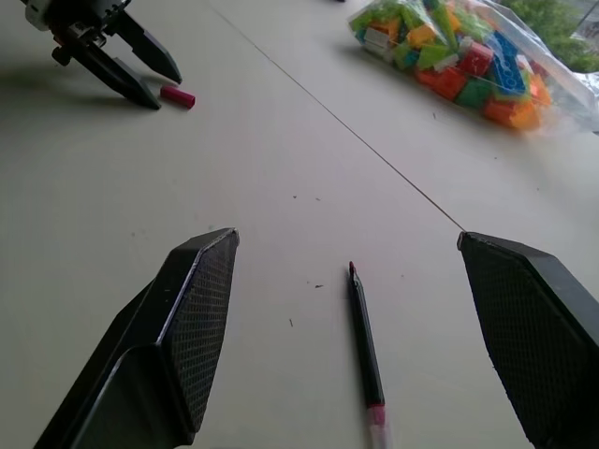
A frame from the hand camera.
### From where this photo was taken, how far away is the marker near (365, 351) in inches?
about 9 inches

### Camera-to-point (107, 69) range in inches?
about 12 inches

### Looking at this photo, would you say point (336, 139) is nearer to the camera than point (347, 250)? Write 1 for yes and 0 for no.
0

